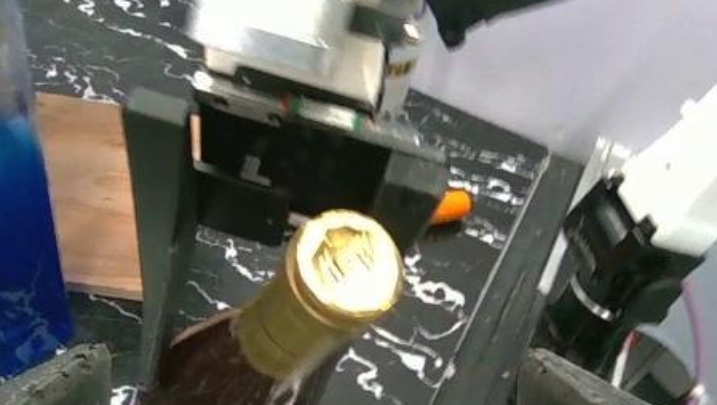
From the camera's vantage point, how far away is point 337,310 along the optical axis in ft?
0.526

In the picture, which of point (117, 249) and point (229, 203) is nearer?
point (229, 203)

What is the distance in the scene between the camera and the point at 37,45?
0.724 m

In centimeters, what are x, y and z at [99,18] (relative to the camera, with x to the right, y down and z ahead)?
(-29.1, -20.5, 78.4)

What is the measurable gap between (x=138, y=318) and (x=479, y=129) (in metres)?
0.436

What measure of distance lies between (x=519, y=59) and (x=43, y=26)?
514 mm

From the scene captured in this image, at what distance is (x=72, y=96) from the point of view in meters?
0.676

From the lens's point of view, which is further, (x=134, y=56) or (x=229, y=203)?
(x=134, y=56)

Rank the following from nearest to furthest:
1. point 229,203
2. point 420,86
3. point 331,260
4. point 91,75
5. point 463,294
1. point 331,260
2. point 229,203
3. point 463,294
4. point 91,75
5. point 420,86

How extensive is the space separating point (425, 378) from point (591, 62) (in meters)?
0.403

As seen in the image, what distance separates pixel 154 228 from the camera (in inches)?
9.65

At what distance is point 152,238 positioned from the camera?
0.247 metres

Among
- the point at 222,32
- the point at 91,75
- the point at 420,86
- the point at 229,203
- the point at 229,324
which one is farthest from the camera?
the point at 420,86

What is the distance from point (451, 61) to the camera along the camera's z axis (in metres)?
0.793

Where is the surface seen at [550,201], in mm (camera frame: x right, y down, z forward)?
(194, 1, 717)

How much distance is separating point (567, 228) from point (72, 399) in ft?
1.482

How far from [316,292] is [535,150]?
646 mm

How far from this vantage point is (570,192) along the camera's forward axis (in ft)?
2.450

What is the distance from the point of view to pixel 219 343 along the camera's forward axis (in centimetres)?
24.7

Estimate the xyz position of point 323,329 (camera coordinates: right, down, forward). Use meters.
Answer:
(-0.009, 0.032, 0.169)

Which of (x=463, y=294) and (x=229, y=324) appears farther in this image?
(x=463, y=294)

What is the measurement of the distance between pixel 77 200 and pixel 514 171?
0.433 metres

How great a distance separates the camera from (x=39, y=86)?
67.6 centimetres
